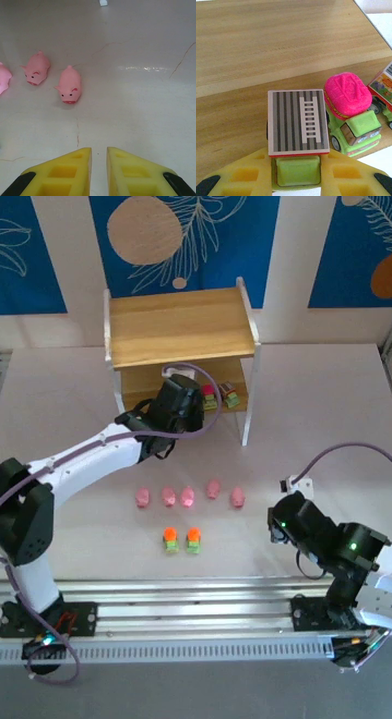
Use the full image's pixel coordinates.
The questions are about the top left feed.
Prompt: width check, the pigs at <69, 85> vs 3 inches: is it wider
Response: no

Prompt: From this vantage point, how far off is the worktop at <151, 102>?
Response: 8.1 inches

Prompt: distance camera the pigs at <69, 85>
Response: 8.1 inches

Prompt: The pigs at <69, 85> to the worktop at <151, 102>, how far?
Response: 4.2 inches

